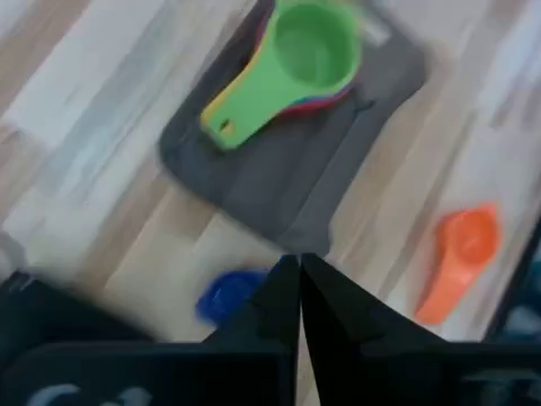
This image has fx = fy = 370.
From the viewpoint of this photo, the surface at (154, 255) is 300 mm away.
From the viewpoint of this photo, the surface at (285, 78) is 264 mm away.
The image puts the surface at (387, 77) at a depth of 371 mm.
